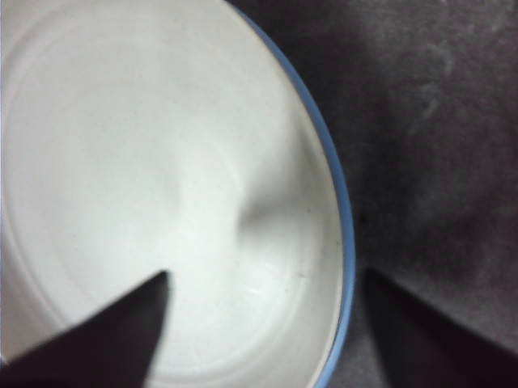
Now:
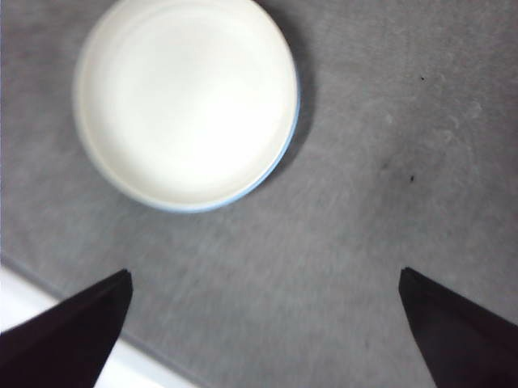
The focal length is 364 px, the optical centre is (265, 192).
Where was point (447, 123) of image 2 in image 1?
[422, 68]
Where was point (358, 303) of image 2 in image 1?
out of view
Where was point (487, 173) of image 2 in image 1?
out of view
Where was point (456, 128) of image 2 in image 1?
[449, 77]
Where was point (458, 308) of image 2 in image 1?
on the gripper
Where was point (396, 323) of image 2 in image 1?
out of view
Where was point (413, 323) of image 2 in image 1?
on the gripper
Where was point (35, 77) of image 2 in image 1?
out of view
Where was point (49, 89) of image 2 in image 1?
out of view
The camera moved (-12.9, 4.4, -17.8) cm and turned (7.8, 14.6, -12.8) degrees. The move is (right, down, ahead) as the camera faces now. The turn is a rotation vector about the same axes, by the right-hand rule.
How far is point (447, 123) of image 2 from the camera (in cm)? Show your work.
Match in image 1: (422, 68)
Lens distortion: small
With the camera's turn undone = (422, 68) rotated by (-7.8, -14.6, 12.8) degrees = (334, 152)
Shift in x = 334 - 447 = -113 px
Pixels from centre = 334 - 265 = 69 px
Depth = (focal length · move right - pixels from centre · move ahead) / shift = (364 · (-12.9) - 69 · (-17.8)) / (-113) = (-4695.6 - (-1228.2)) / (-113) = -3467.4 / (-113) = 30.7 cm
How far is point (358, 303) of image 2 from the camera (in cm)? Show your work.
Match in image 1: out of view, so can't triangulate
Estimated depth ≈ 31.4 cm
